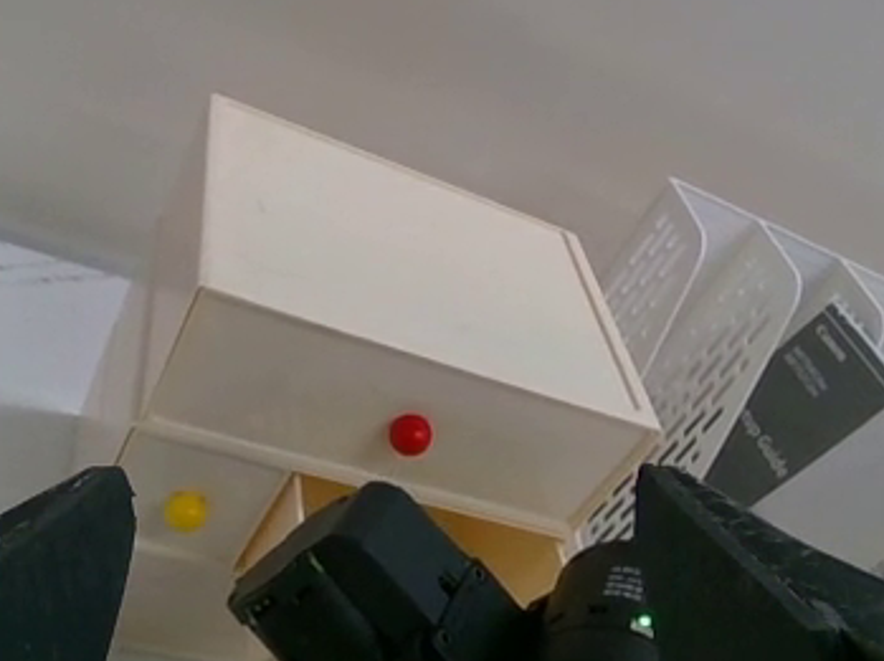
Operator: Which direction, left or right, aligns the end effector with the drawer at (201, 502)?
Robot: Left for the drawer at (201, 502).
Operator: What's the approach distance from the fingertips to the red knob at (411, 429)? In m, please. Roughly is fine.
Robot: I'd say 0.18 meters.
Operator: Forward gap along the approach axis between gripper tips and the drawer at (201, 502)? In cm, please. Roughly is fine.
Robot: 16 centimeters or so.
